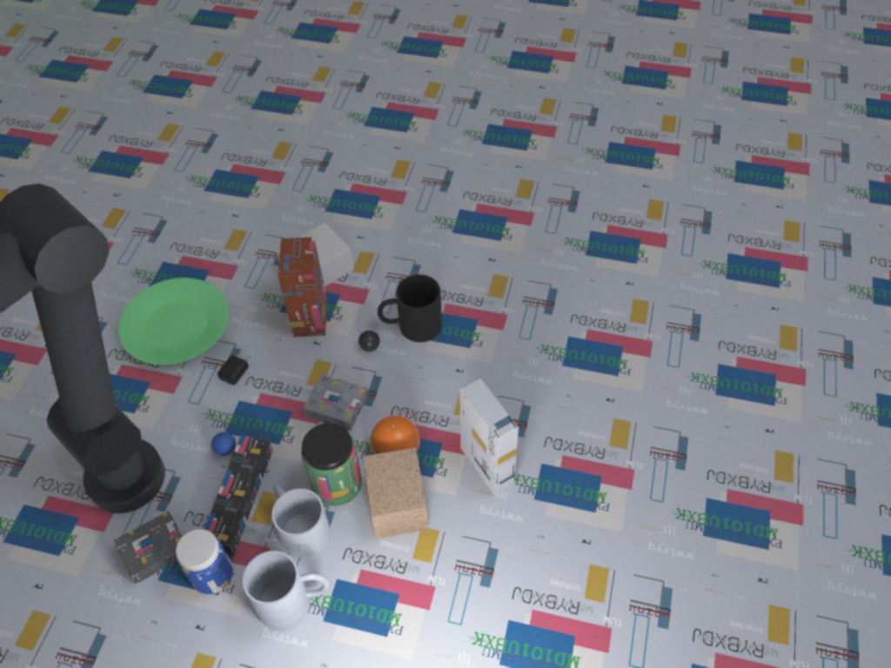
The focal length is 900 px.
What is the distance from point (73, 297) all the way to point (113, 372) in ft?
1.678

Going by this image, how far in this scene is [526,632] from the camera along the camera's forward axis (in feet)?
4.304

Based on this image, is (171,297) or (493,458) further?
(171,297)

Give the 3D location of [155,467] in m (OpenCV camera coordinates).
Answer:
(-0.466, 0.214, 1.448)

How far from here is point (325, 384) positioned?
1.543 meters

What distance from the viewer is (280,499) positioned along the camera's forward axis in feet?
4.464

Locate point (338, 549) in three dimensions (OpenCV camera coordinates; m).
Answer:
(-0.166, 0.333, 1.395)

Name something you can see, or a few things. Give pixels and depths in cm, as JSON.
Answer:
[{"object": "jar", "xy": [331, 464], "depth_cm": 133.5}, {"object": "box", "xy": [303, 286], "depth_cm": 152.5}]

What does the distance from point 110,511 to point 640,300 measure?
98.7cm

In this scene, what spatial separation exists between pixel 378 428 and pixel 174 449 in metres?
0.353

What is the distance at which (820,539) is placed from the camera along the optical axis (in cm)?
138.6

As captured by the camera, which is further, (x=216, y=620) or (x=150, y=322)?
(x=150, y=322)

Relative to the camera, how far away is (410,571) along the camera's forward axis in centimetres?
137.2

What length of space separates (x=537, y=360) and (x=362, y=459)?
357 mm

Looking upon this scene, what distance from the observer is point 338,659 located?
4.250ft

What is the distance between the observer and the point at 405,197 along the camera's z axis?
184.4 centimetres

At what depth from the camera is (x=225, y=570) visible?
133.4 cm

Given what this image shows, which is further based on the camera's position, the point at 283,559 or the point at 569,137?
the point at 569,137
